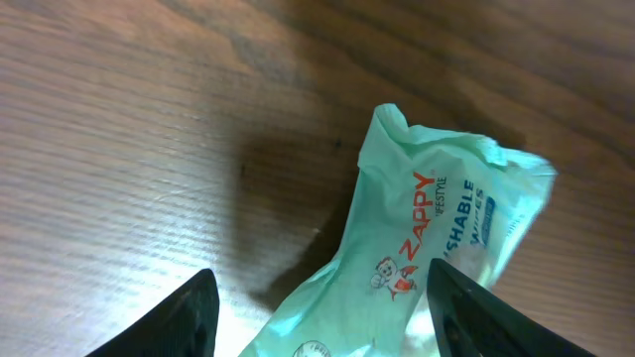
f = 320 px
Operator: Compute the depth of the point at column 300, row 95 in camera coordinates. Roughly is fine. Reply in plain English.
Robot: Along the camera's viewing axis, the point at column 300, row 95 is 0.13 m out.
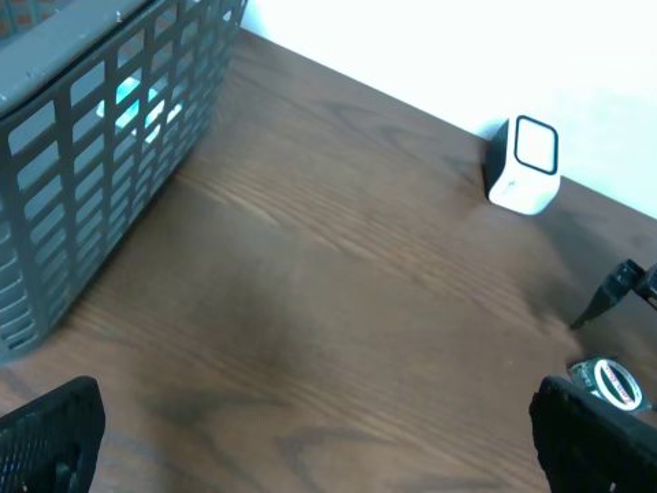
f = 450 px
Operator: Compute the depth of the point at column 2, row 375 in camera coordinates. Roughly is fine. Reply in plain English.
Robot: Along the camera's viewing axis, the point at column 2, row 375 is 0.32 m out.
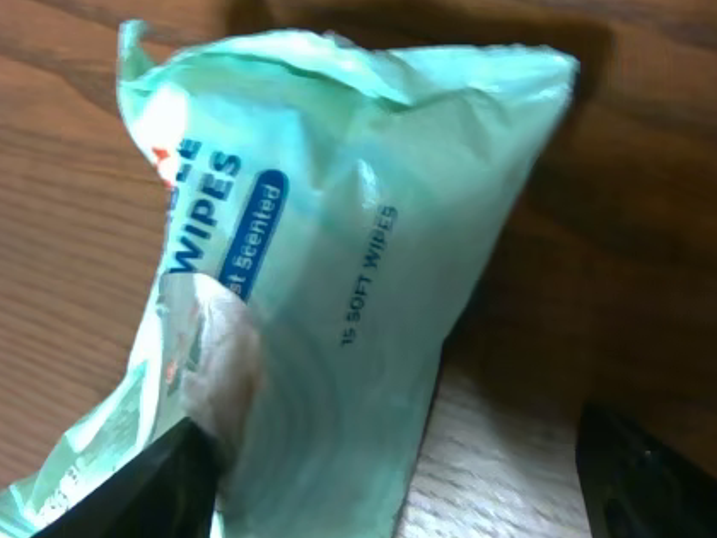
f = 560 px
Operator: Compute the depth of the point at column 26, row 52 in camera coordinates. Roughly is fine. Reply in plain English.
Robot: Along the camera's viewing axis, the point at column 26, row 52 is 0.13 m out.
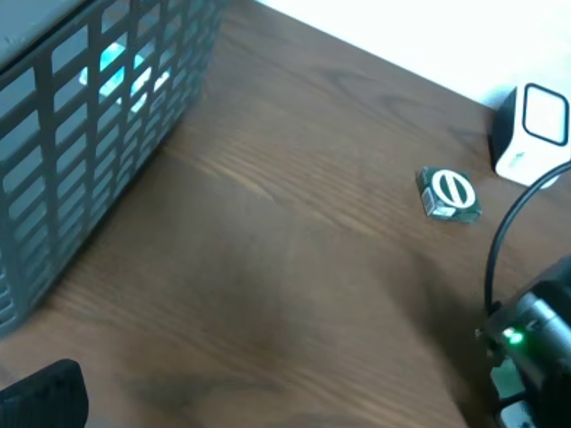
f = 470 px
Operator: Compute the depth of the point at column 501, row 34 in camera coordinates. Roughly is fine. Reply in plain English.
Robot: Along the camera's viewing axis, the point at column 501, row 34 is 0.64 m out.
